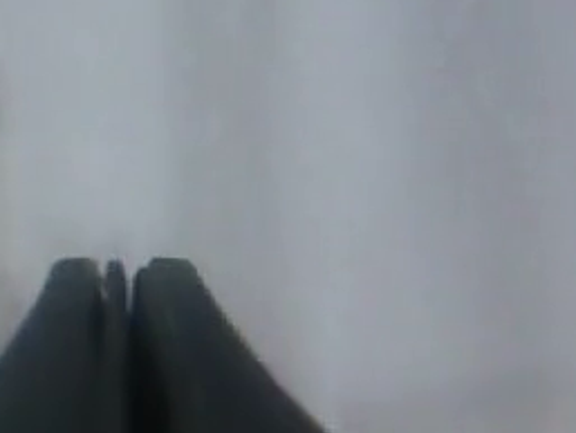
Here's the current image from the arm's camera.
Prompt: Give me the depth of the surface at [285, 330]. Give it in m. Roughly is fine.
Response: 0.62 m

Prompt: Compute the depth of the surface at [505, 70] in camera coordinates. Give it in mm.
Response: 597 mm

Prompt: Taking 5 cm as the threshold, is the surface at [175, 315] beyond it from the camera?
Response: Yes

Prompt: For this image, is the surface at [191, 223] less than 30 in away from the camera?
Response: Yes

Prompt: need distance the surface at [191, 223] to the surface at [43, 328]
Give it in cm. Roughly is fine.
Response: 48 cm

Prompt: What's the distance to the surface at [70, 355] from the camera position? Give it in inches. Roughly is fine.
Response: 4 in

